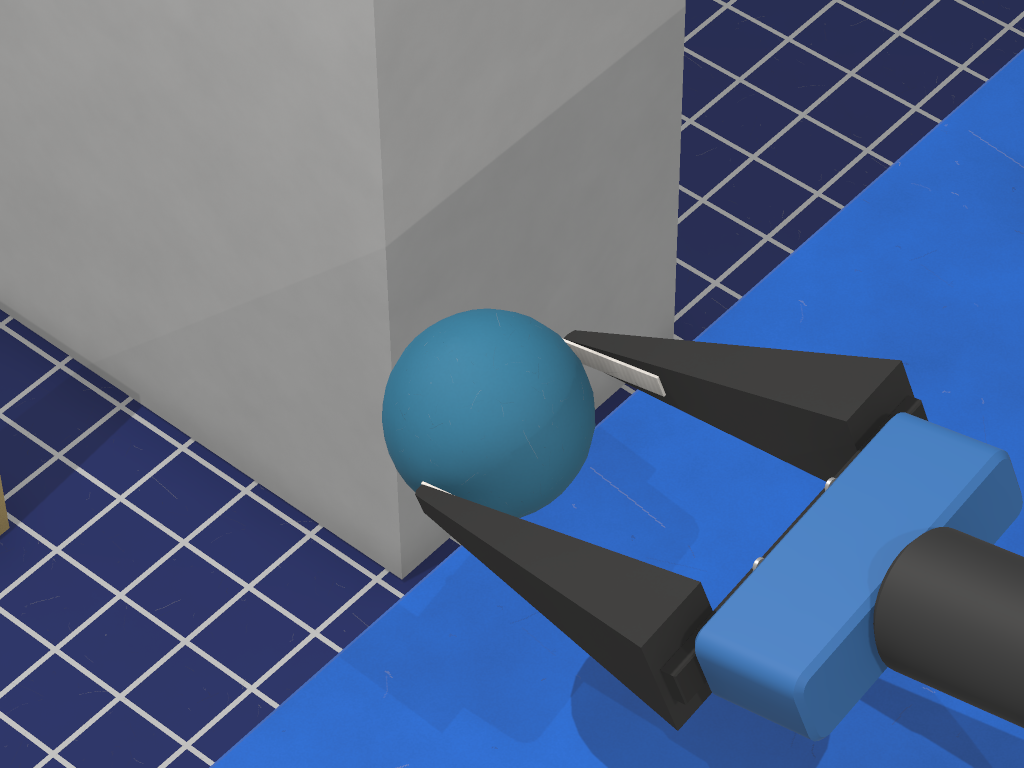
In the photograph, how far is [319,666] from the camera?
2.130 m

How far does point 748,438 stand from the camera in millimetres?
1078

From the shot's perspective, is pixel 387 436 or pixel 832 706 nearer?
pixel 832 706

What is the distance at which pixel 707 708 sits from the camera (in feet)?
3.852

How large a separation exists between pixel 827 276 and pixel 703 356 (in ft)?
0.785

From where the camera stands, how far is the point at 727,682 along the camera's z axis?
99.4 cm

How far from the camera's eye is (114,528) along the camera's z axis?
2.206 meters

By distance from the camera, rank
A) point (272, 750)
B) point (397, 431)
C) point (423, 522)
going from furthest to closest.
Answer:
1. point (423, 522)
2. point (272, 750)
3. point (397, 431)

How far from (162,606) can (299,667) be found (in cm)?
9.8

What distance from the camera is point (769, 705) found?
98.6 centimetres

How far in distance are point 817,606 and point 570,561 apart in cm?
8.2

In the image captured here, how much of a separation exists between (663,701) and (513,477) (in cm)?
10.6

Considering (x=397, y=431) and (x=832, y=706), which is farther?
(x=397, y=431)

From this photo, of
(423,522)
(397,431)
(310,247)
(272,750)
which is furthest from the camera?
(423,522)

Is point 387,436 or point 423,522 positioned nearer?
point 387,436

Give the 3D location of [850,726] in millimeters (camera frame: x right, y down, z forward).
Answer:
(112, 113, 1169)

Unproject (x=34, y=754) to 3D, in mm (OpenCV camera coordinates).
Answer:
(-281, 218, 2087)

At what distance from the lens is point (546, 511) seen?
4.046ft

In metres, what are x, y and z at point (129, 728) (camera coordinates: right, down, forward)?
(-0.227, 0.204, 2.100)

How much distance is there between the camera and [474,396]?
42.34 inches

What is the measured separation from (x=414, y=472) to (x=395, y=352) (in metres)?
0.936

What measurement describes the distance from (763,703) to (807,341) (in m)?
0.320

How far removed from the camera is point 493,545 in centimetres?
105.2
